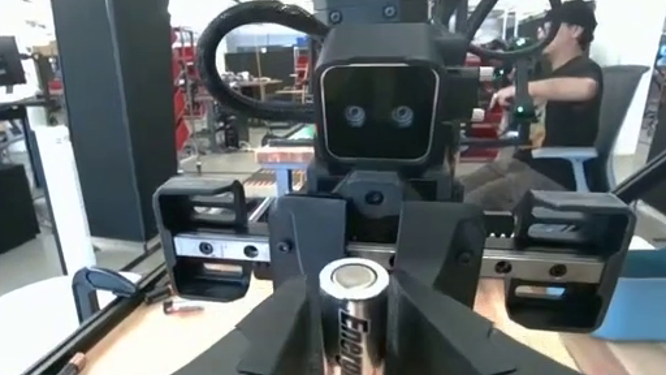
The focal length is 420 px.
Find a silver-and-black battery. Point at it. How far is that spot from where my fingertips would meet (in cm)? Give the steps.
Where the fingertips would meet: at (356, 294), depth ≈ 11.0 cm
Silver-and-black battery: at (354, 280), depth ≈ 8.7 cm
Forward = object depth − fingertip depth = 8.7 − 11.0 = -2.3 cm
Right of the fingertips ≈ -0.3 cm
Down from the fingertips ≈ -0.7 cm
Total distance = √(forward² + right² + down²) = √((-2.3)² + (-0.3)² + (-0.7)²) = 2.4 cm
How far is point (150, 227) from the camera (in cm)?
305.9
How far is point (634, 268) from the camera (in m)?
0.538
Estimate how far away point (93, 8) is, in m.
2.537
